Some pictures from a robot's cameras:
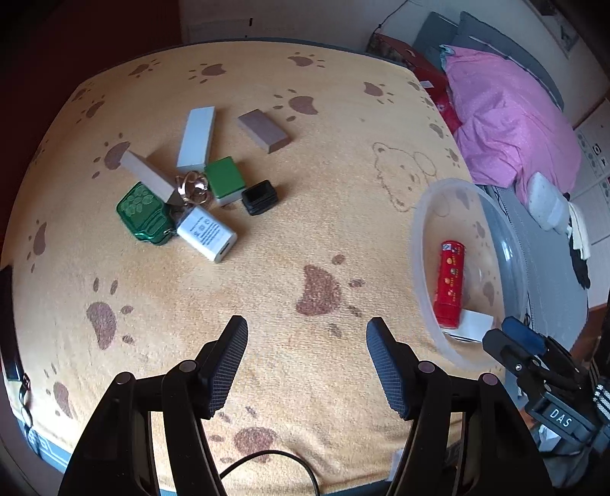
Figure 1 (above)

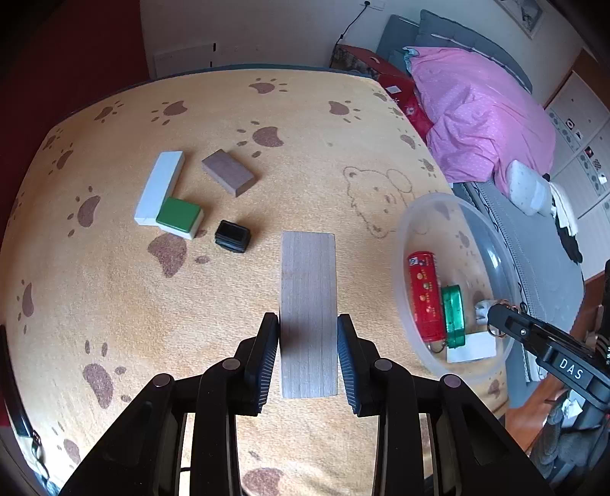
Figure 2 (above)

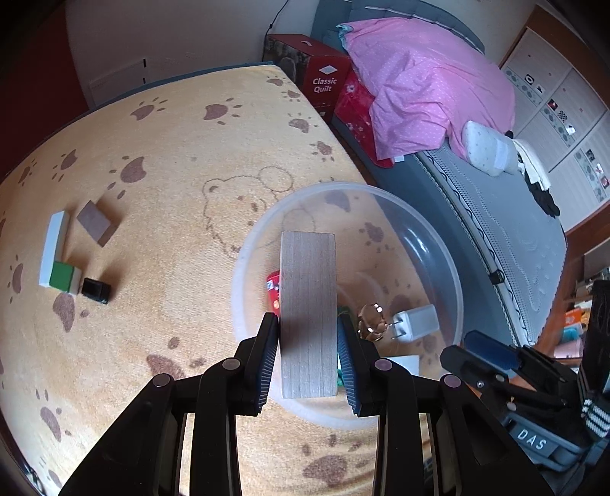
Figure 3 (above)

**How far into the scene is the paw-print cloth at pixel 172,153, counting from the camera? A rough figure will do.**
23 centimetres

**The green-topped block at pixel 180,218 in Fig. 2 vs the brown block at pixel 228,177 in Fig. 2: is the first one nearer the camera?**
yes

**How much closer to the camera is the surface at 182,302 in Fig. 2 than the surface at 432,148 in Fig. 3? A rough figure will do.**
68 centimetres

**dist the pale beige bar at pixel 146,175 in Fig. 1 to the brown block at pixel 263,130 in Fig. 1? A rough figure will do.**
13 centimetres

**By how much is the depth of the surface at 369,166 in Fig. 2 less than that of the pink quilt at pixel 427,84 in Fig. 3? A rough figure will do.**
42 centimetres

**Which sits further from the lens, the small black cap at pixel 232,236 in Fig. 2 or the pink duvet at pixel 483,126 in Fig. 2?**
the pink duvet

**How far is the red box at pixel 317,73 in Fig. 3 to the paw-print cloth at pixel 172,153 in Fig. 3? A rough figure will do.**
110 centimetres

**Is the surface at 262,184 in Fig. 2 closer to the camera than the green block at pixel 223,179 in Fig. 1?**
no

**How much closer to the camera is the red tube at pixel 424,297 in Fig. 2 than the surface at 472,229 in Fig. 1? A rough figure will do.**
6 centimetres

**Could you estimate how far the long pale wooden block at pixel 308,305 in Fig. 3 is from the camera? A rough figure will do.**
12 centimetres

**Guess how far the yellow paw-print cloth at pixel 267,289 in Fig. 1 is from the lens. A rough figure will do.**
19 centimetres

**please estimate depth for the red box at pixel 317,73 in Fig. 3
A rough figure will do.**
93 centimetres

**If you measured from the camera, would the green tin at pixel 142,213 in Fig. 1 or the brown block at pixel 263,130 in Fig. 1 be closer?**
the green tin

